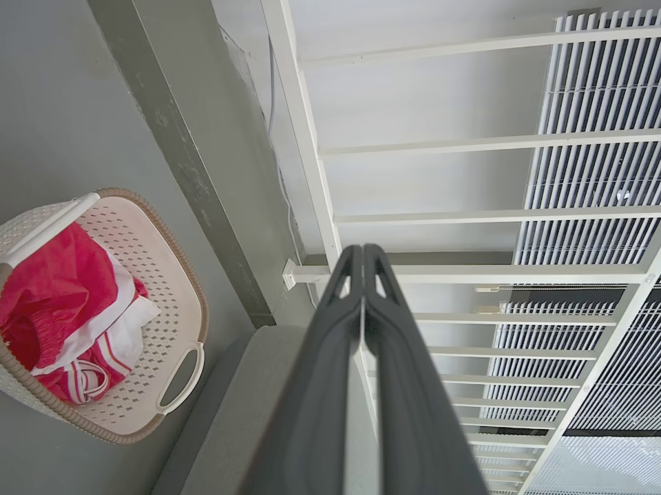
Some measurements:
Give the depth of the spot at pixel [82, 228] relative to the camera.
Roughly 18 in
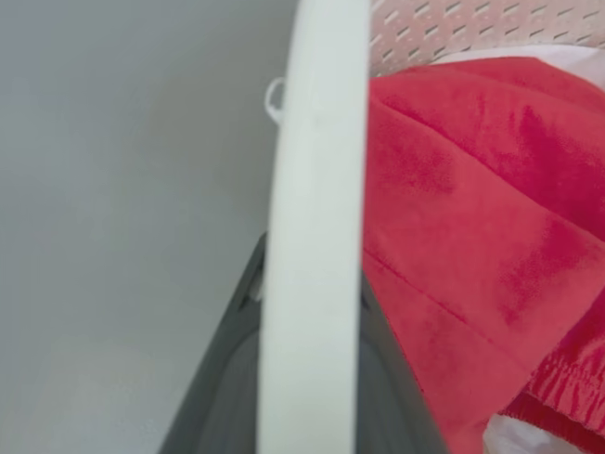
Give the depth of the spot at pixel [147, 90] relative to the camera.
Roughly 7 in
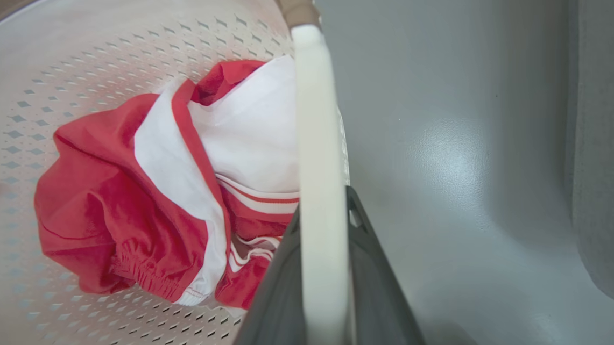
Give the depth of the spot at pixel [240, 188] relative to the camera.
Roughly 7 in
